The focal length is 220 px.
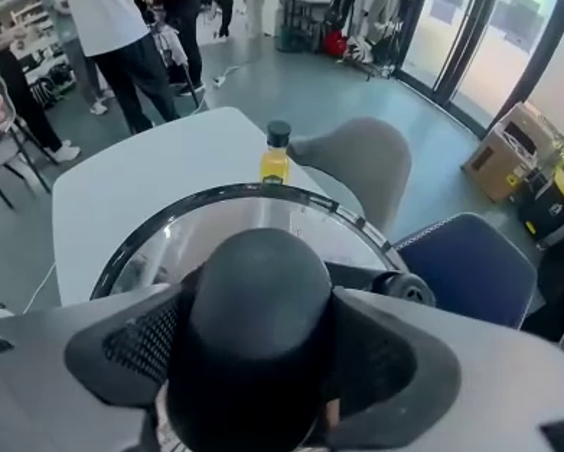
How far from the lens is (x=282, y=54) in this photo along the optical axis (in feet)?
9.960

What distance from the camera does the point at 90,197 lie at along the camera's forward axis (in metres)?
0.465

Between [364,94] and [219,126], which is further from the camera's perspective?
[364,94]

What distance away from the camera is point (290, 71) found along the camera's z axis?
2.698 m

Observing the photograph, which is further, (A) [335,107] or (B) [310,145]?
(A) [335,107]

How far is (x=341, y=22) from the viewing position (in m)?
2.683

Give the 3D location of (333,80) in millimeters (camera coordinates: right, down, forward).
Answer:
(800, -2048, 2675)

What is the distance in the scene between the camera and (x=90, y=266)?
0.392 meters

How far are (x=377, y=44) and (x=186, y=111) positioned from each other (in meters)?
3.036

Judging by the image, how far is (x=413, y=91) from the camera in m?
2.802

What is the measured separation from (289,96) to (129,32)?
1917mm

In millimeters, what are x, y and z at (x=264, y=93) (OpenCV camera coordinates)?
(-186, -1602, 2328)

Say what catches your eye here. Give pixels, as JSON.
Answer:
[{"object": "black knob", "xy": [260, 293]}]

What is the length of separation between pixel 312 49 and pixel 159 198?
423.4 cm

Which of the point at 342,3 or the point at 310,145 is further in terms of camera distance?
the point at 342,3

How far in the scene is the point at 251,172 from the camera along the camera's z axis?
0.567m

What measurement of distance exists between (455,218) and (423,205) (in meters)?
1.493

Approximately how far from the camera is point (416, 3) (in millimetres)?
1882
